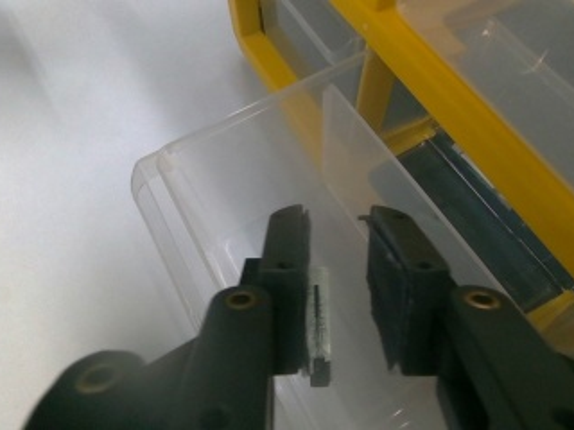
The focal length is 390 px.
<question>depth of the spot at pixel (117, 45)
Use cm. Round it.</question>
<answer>Approx. 30 cm.</answer>
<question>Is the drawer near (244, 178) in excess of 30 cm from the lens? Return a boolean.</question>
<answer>False</answer>
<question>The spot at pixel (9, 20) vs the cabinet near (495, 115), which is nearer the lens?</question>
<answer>The cabinet near (495, 115).</answer>
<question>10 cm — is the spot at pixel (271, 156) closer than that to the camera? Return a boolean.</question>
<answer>False</answer>
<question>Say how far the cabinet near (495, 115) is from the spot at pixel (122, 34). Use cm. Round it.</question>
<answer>Approx. 29 cm.</answer>
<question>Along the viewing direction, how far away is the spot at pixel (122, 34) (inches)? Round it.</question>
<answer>Approx. 12 in.</answer>
